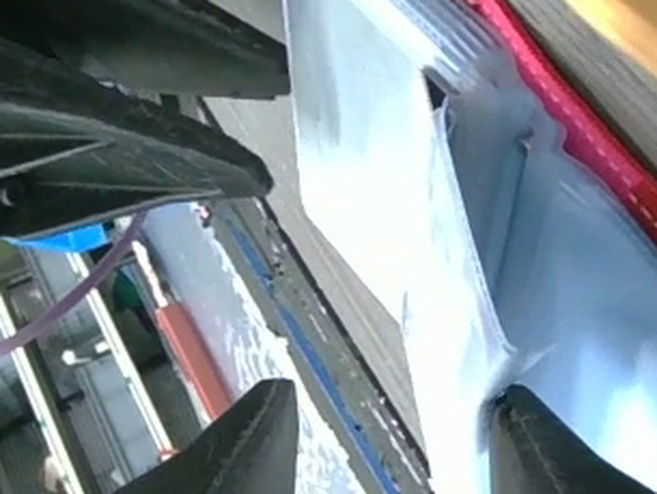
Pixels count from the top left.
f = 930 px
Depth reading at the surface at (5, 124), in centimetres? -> 22 cm
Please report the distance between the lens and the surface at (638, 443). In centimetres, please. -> 14 cm
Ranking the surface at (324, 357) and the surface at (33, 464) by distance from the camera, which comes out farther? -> The surface at (33, 464)
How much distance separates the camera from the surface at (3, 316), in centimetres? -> 430 cm
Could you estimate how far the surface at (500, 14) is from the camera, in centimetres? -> 15 cm
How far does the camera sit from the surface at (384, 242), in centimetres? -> 21 cm
